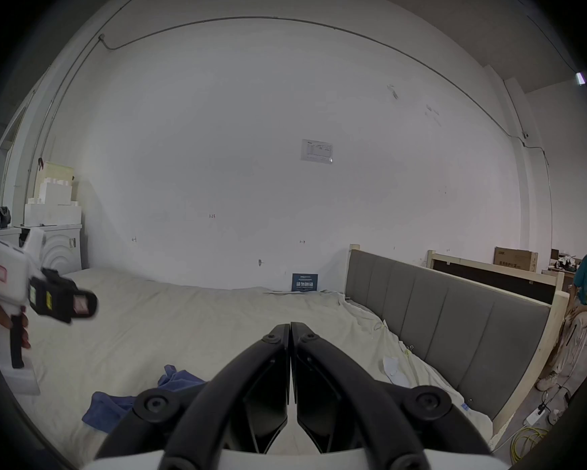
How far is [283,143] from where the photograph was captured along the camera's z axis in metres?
1.226

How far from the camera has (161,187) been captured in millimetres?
1123

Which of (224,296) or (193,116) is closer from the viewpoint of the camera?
(224,296)

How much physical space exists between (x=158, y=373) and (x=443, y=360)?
2.649ft

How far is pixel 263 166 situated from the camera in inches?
47.92

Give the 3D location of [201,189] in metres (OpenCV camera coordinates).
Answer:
(-0.620, -0.312, 1.168)

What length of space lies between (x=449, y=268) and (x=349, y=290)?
3.096 feet

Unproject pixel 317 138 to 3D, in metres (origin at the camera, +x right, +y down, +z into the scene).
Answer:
(0.172, -0.697, 1.257)

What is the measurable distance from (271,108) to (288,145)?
0.330 metres

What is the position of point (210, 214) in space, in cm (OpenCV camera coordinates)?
(-55.1, -14.0, 118.4)

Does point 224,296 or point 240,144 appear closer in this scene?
point 224,296

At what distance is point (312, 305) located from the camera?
3.206 feet

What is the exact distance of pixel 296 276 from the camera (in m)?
1.278

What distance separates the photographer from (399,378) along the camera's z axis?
382 millimetres

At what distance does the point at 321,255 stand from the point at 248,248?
49.5 centimetres

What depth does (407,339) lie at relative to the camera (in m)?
0.537

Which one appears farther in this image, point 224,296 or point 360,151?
point 360,151

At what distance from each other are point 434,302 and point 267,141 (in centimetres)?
128.9

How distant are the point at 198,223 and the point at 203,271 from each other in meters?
0.326

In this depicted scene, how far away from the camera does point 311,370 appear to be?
0.229ft

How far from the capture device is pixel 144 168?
43.00 inches
